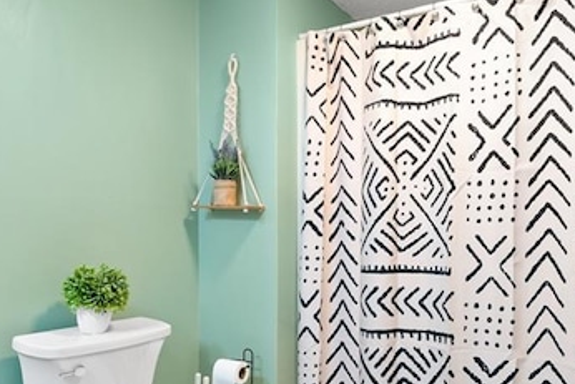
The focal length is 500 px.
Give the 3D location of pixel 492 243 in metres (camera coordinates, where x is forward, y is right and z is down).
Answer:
(1.64, 0.72, 0.18)

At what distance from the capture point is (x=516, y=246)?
5.23ft

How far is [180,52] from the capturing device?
7.57 feet

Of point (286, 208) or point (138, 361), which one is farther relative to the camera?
point (286, 208)

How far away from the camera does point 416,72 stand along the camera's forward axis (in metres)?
1.92

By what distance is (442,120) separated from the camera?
1.82 metres

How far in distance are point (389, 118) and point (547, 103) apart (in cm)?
60

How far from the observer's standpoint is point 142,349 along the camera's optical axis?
1.77 meters

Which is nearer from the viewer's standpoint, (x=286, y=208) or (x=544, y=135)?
(x=544, y=135)

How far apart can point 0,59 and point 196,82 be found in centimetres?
78

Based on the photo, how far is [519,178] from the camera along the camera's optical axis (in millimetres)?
1610

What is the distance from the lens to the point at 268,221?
82.4 inches

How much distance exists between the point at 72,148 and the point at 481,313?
157 cm

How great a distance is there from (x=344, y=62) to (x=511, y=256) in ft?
3.42

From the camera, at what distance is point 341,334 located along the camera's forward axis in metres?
2.02

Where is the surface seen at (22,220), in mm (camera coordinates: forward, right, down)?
(1772, -852, 101)

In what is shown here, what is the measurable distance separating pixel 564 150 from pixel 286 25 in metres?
1.24

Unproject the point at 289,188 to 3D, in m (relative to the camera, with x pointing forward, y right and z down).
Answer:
(2.15, 0.02, -0.01)

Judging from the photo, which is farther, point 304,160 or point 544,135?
point 304,160

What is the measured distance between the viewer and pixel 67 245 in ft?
6.17

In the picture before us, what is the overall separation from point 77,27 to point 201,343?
1.36m
